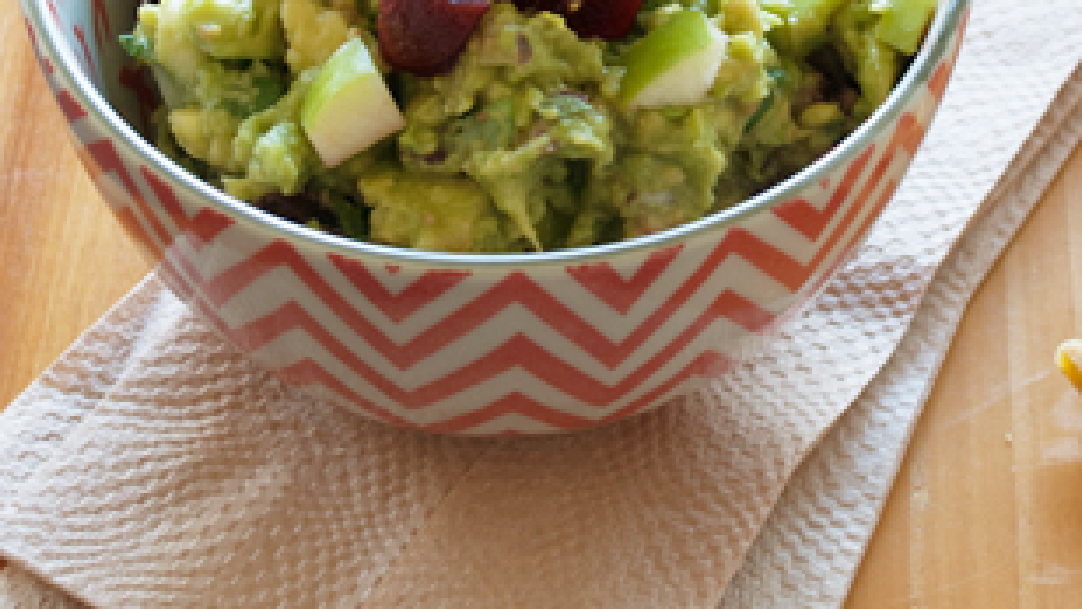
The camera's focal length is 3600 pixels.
> camera to the folded napkin at (523, 558) distance pls
55.0 cm
> Please report the distance between the lens and the mashed avocado.
52.6 cm
> Can you tell if the bowl rim is more than 80 cm away from the camera? Return a boolean.
false
> what is distance of point (765, 61) to the camera
54.4 cm
> Estimate the distance from the camera to point (607, 607).
54.4 cm
> distance from point (677, 134) to the folded napkin at (523, 558)?
7.1 cm
> Point (677, 134): less than 70 cm from camera? Return a boolean.
true
